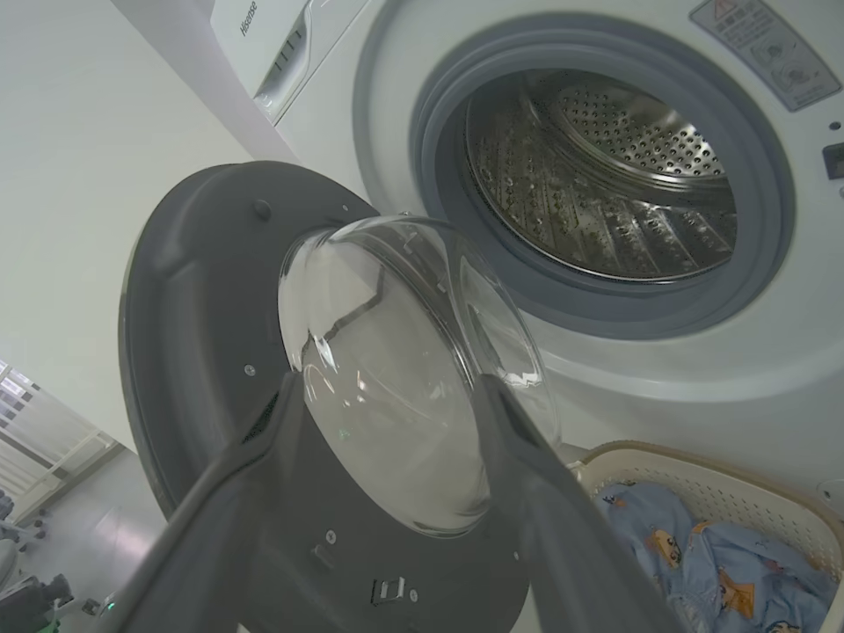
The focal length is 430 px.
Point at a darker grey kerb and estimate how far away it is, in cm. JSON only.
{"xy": [609, 309], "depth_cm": 47.8}
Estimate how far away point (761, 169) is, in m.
0.260
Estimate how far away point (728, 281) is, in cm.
33.5
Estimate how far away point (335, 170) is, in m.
0.537
